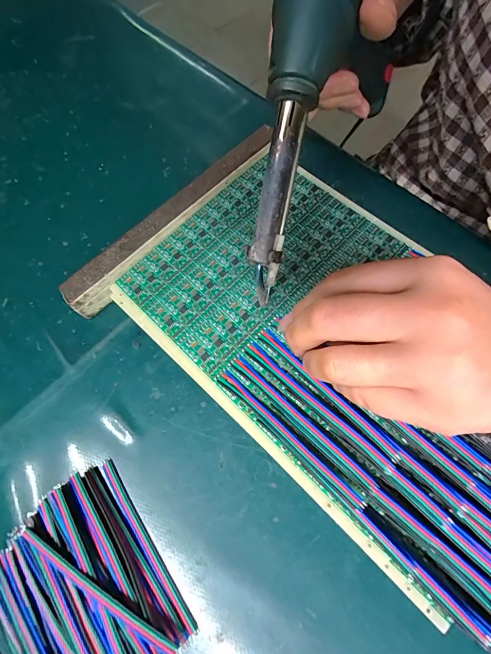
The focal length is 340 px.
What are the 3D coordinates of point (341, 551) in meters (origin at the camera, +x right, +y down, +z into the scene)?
(0.050, 0.117, 0.187)

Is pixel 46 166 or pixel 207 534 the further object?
pixel 46 166

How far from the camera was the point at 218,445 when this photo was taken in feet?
0.678

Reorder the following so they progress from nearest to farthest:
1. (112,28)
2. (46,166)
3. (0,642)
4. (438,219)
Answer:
(0,642), (438,219), (46,166), (112,28)

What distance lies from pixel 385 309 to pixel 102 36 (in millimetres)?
441

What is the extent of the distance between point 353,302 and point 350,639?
16.5 centimetres

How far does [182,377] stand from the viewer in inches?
8.71

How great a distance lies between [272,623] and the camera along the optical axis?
177 millimetres

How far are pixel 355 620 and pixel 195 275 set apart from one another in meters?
0.205

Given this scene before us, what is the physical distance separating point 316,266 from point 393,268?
0.079 metres

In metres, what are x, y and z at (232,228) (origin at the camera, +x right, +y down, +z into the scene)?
(-0.009, -0.071, 0.238)

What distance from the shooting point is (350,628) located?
0.579 feet

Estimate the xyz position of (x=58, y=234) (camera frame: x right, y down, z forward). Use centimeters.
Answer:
(-14.9, -7.4, 26.1)

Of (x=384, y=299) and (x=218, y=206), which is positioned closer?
(x=384, y=299)

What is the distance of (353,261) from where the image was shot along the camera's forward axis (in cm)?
22.9

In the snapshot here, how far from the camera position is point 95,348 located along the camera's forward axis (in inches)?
9.03

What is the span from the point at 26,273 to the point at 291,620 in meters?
0.274

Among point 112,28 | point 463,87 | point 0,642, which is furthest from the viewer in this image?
point 112,28

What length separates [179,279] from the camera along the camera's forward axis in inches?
8.86

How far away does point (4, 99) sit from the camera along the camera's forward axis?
1.047 feet

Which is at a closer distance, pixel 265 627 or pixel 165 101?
pixel 265 627

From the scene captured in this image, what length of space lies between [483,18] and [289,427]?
9.86 inches

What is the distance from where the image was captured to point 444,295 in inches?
5.29
